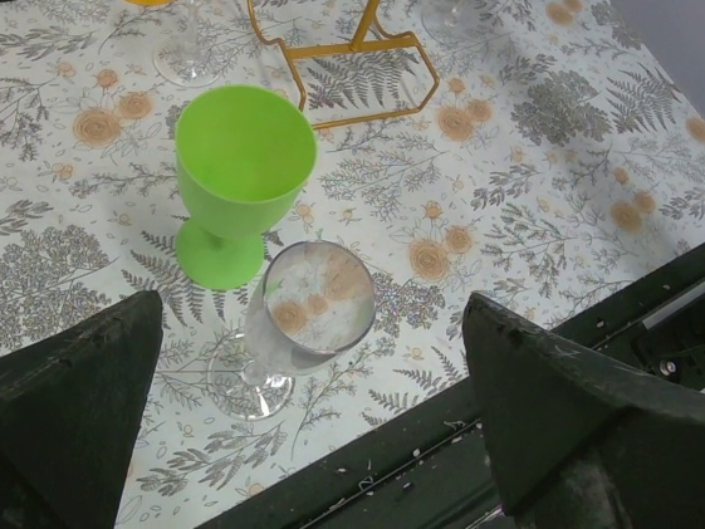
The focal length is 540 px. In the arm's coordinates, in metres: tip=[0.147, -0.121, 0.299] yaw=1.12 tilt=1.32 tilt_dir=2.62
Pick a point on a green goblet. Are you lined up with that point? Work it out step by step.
Green goblet: pixel (245, 133)
Spot straight below the gripper: (214, 418)
Gap right in the picture ≈ -0.004 m
Gap up in the picture ≈ 0.170 m
Picture right, in the arm's axes = (cos(yaw), sin(yaw)) = (cos(1.12), sin(1.12)) = (0.436, 0.900)
Picture up, in the arm's axes = (-sin(yaw), cos(yaw)) = (-0.900, 0.436)
Move = gap right × picture right + gap up × picture up = -0.004 × (0.436, 0.900) + 0.170 × (-0.900, 0.436) = (-0.155, 0.071) m
Goal = tip + move = (0.147, -0.121) + (-0.155, 0.071) = (-0.008, -0.050) m
Distance to move = √((-0.155)² + 0.071²) = 0.170 m
Lined up (within 0.02 m)? 0.170 ≥ 0.02, so no
